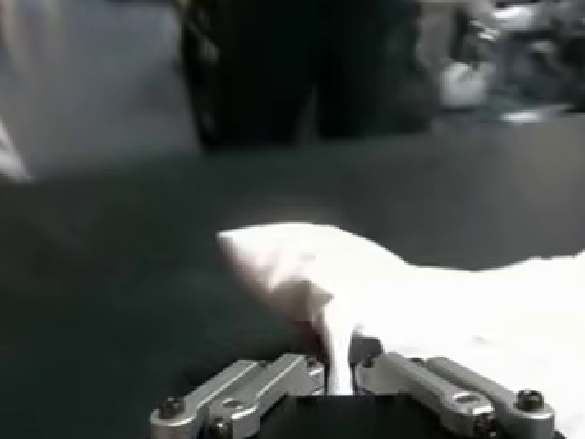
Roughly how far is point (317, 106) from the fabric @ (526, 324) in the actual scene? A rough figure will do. 39 inches
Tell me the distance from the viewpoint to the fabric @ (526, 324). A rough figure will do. 12 inches
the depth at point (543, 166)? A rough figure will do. 20 inches
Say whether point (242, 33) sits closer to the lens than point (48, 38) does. Yes
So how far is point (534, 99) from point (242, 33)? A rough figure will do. 103 inches
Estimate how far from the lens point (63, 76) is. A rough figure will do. 137 inches
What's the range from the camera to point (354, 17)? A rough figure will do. 41 inches
